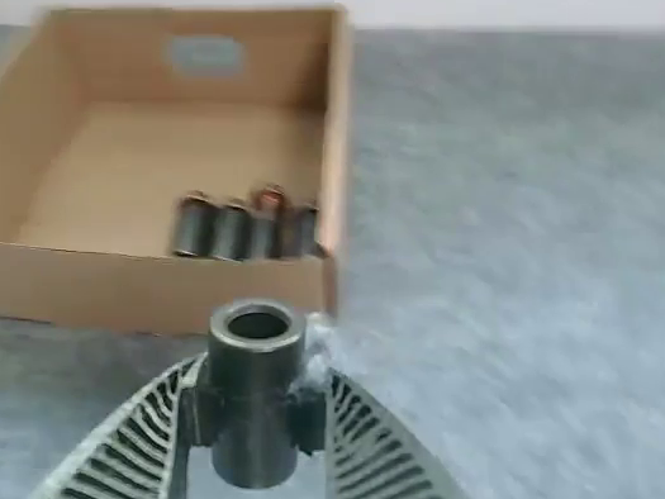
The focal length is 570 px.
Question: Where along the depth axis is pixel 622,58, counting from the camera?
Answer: 42.1 cm.

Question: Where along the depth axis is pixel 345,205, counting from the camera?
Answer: 32.7 cm.

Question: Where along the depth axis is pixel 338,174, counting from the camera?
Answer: 24.2 cm.

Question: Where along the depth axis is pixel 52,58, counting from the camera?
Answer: 34.2 cm.

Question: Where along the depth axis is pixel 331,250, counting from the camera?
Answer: 21.8 cm.

